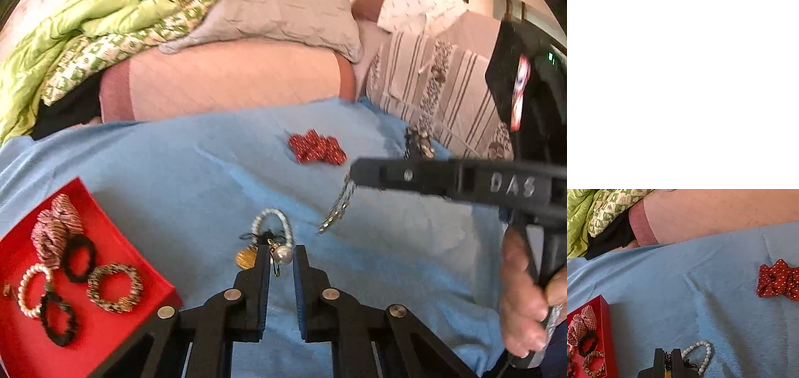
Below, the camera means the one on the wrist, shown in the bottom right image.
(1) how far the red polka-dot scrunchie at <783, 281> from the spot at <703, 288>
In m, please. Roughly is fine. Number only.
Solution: 0.15
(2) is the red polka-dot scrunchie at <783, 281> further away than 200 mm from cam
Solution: yes
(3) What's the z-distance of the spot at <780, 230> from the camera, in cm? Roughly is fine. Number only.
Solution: 43
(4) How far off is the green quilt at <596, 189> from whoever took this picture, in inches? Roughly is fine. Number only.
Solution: 25
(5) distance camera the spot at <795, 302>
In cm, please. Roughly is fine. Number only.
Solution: 25
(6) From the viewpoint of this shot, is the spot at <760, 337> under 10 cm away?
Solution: no
